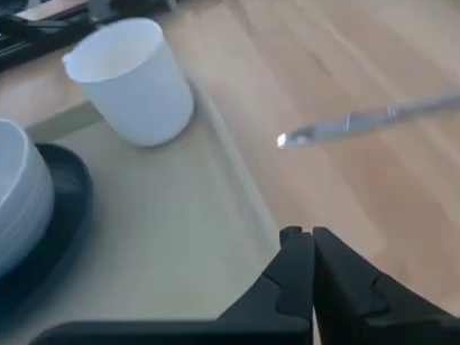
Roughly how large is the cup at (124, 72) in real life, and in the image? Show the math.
Physical span ≈ 11.7 cm
Opposite edges: (102, 27), (159, 142)
Span in the image = √((159 − 102)² + (142 − 27)²) = 128 px
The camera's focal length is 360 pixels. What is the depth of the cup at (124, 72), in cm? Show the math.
Depth = focal length × physical span ÷ span in the image = 360 × 11.7 ÷ 128 = 32.9 cm
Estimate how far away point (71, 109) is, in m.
0.392
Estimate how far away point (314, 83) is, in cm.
37.2
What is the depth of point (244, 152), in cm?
33.5
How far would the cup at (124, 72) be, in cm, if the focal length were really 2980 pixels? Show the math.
Depth = focal length × physical span ÷ span in the image = 2980 × 11.7 ÷ 128 = 272.4 cm
